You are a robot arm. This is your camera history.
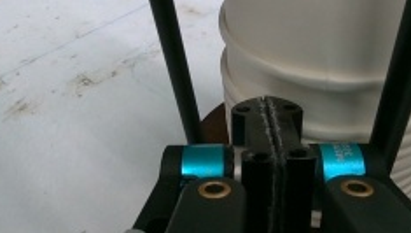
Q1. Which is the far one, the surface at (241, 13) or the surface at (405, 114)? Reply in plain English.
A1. The surface at (241, 13) is deeper.

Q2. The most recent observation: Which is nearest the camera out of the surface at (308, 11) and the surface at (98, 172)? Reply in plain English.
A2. Pretty sure it's the surface at (308, 11).

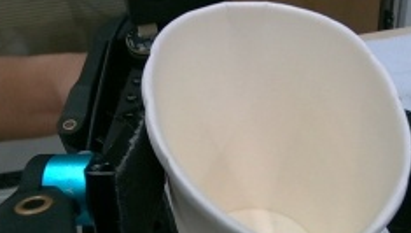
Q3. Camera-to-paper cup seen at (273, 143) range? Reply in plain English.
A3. Approximately 14.4cm.

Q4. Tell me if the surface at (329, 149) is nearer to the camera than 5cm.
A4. no

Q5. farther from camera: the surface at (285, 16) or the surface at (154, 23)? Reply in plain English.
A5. Farther: the surface at (154, 23)

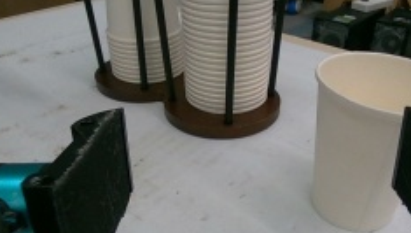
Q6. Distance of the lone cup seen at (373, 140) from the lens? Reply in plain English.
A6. 18.4cm, roughly.

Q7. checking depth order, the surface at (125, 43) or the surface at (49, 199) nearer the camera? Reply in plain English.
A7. The surface at (49, 199) is closer to the camera.

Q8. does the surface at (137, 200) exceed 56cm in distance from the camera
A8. no

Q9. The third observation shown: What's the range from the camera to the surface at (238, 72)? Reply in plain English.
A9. I'd estimate 30.9cm.

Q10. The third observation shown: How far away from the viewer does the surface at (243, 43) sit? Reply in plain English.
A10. I'd estimate 29.9cm.

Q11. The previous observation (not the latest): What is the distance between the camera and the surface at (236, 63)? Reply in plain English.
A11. Around 12.3cm.

